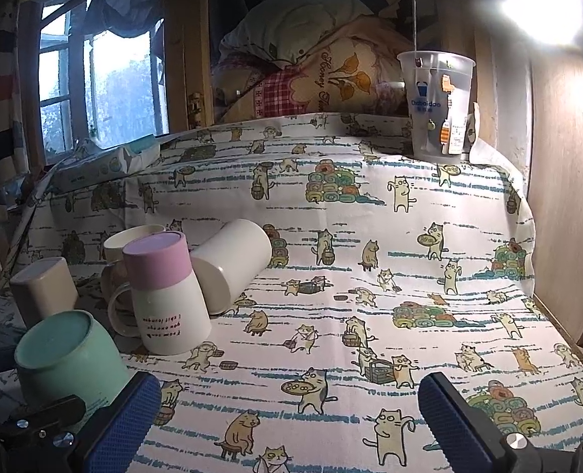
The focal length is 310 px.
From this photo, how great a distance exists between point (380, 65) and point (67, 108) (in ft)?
4.544

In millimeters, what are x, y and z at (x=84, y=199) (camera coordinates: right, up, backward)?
(-388, 84, -492)

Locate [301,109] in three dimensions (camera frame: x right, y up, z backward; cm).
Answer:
(2.0, 25.2, -57.7)

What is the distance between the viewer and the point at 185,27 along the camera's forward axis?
517 millimetres

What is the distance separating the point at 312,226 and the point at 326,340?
0.642ft

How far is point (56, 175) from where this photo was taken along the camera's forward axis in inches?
19.29

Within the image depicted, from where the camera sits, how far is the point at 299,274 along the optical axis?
0.427 metres

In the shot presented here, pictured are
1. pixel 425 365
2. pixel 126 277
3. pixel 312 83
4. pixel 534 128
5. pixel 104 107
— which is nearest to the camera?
pixel 425 365

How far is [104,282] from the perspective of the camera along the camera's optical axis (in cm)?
28.9

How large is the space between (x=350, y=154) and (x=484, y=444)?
1.493ft

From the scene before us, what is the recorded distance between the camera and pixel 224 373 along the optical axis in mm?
247

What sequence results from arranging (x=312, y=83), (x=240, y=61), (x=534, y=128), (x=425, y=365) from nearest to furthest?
1. (x=425, y=365)
2. (x=534, y=128)
3. (x=312, y=83)
4. (x=240, y=61)

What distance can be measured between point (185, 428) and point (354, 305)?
0.225 m

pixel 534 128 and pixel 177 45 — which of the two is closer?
pixel 534 128

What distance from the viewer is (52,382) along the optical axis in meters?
0.132

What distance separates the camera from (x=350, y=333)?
0.294 metres

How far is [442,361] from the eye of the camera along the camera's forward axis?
0.245 m

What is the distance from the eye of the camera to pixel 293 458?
16.6 centimetres

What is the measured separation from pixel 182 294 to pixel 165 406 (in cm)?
10.4

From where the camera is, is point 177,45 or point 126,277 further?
point 177,45

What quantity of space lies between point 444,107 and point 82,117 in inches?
59.50

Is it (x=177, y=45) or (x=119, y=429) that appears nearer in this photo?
(x=119, y=429)

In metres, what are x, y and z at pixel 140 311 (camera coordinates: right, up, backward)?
(-0.144, -0.067, -0.264)
